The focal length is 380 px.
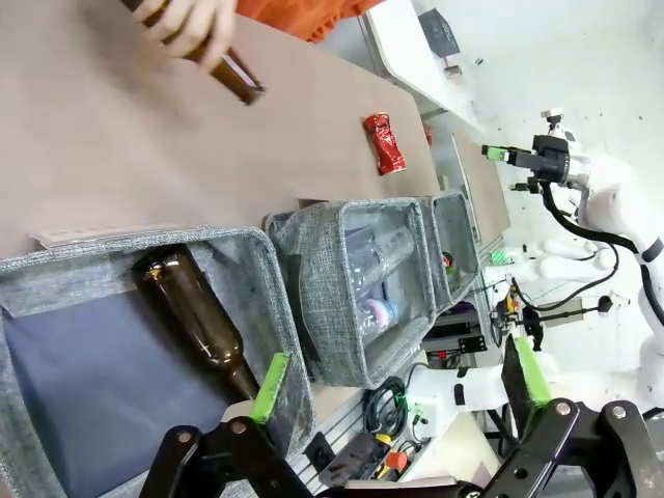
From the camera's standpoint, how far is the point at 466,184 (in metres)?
1.78

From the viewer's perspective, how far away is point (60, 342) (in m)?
0.23

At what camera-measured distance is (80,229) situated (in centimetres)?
27.0

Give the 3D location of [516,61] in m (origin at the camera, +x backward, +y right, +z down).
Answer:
(-2.547, 1.510, -1.581)

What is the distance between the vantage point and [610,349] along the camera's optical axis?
251.1 cm

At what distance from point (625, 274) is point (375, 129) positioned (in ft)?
9.12

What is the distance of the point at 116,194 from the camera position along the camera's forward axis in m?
0.30

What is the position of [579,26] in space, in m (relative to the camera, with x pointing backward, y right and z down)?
(-2.097, 1.945, -1.793)

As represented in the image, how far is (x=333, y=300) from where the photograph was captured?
1.305 ft

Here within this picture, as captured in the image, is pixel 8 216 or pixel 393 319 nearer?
pixel 8 216

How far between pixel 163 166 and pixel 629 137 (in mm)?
3239

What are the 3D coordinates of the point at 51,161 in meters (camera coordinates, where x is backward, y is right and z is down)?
(-0.252, -0.240, -0.080)

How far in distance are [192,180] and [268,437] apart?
13.30 inches

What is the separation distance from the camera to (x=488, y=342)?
1.89 meters

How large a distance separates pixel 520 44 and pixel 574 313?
2.19 meters

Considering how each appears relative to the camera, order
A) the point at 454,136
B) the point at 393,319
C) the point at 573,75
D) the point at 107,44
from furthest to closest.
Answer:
the point at 573,75
the point at 454,136
the point at 393,319
the point at 107,44

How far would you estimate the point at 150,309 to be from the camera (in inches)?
12.00

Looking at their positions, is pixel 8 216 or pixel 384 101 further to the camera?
pixel 384 101

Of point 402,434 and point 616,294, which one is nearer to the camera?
point 402,434

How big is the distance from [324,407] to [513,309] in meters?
2.02

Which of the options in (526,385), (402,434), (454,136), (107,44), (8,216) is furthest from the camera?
(454,136)

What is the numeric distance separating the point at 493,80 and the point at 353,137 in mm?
2670

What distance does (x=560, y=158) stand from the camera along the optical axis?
1.967 feet
